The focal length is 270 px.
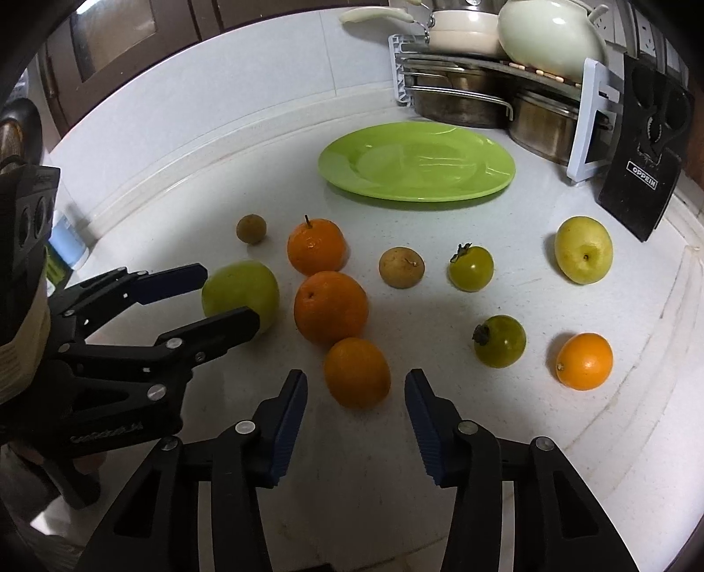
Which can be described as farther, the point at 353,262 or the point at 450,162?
the point at 450,162

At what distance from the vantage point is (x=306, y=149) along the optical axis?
1.166ft

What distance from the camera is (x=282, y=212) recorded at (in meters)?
0.254

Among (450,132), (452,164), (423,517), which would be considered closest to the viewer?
(423,517)

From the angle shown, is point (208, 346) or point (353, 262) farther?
point (353, 262)

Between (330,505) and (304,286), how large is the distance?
11.6cm

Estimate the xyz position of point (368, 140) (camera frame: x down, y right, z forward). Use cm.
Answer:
(-21.5, 1.6, 31.6)

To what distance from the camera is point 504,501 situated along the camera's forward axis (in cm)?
9.0

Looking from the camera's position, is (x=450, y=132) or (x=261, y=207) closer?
(x=261, y=207)

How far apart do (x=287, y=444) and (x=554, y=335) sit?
0.161m

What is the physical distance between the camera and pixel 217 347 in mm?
112

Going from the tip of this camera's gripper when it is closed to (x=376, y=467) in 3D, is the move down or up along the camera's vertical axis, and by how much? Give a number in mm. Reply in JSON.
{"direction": "down", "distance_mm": 45}

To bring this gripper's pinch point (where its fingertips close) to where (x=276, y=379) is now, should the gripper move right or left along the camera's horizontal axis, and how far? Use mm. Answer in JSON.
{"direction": "left", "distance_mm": 48}

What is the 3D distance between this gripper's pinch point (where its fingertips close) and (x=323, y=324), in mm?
31

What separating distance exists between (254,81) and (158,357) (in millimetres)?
502

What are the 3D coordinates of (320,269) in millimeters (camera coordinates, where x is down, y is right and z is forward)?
(-21, -24, 177)

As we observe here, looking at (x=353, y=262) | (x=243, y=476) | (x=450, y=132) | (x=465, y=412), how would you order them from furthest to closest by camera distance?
(x=450, y=132), (x=353, y=262), (x=465, y=412), (x=243, y=476)

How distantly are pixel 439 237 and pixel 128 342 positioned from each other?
29.3 cm

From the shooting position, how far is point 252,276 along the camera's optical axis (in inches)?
5.74

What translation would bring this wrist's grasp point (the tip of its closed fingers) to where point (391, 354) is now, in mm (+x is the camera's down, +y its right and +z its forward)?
(-6, 19, 21)

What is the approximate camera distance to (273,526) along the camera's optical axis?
3.86 inches

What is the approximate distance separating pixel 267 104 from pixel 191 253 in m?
0.348

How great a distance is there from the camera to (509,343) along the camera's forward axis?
11.7 centimetres

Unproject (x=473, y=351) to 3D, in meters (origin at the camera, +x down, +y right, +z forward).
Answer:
(0.028, 0.066, 0.143)

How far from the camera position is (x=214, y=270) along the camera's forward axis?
0.219 meters

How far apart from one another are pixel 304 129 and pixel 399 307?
43.9 centimetres

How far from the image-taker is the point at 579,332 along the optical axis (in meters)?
0.134
